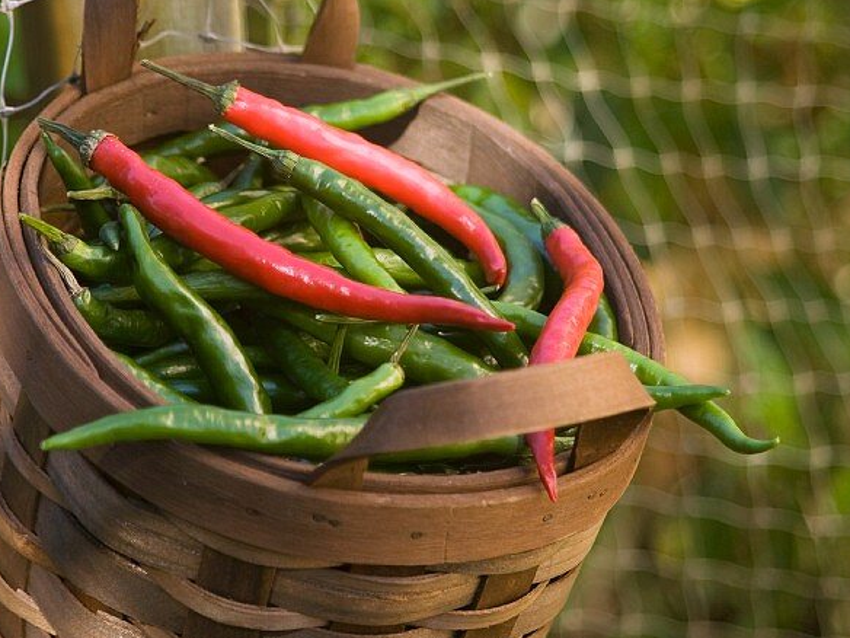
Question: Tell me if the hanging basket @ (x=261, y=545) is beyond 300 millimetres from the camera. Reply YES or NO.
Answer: YES

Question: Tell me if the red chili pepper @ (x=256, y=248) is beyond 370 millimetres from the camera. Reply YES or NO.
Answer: YES

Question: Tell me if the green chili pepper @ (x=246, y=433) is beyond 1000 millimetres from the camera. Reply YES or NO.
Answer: NO

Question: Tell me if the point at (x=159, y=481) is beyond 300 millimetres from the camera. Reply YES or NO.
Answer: YES

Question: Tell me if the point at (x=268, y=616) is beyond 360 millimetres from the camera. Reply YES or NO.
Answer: YES

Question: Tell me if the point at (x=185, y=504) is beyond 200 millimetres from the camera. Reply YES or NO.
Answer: YES

